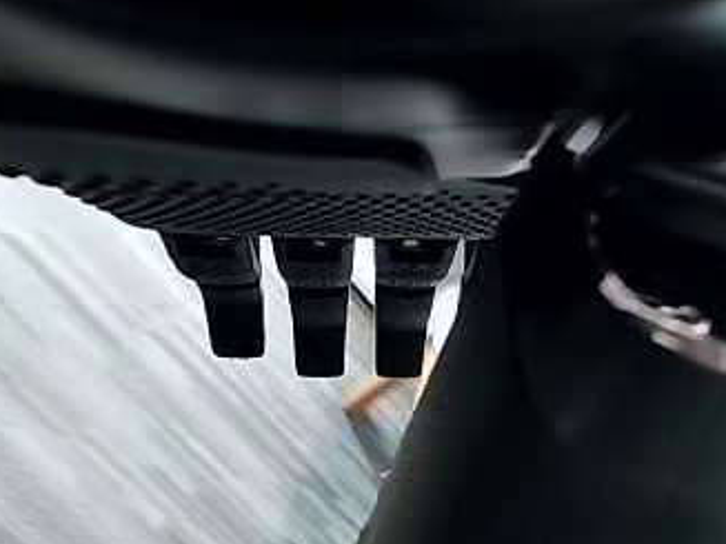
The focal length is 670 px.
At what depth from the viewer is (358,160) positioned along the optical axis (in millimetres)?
69

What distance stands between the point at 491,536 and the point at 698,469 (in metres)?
0.021

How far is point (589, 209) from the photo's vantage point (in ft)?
0.213

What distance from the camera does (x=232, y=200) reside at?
0.287 ft

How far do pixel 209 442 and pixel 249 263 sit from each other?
1070 mm

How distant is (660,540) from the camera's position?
0.060 metres

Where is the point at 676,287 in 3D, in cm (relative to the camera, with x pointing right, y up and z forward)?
(2.9, -0.2, 6.2)

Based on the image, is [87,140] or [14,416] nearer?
[87,140]

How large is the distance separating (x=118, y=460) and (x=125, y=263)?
0.449 m

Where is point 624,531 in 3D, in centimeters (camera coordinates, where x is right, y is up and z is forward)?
(2.5, -2.4, 6.0)

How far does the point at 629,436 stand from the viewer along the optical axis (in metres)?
0.059

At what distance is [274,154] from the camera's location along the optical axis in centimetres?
6.9

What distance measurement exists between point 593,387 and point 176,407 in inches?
46.68

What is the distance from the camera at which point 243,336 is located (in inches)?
8.10

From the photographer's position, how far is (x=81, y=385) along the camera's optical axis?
104.5 centimetres

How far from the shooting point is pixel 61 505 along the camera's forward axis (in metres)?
0.885

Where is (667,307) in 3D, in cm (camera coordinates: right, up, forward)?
(2.8, -0.3, 6.1)

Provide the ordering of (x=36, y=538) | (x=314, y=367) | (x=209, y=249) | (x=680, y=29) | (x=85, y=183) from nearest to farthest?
(x=680, y=29)
(x=85, y=183)
(x=209, y=249)
(x=314, y=367)
(x=36, y=538)

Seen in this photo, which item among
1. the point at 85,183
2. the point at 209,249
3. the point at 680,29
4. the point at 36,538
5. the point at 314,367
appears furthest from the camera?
the point at 36,538

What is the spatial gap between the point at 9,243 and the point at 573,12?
4.018 feet

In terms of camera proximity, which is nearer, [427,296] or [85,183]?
[85,183]

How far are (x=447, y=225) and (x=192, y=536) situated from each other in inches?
40.93
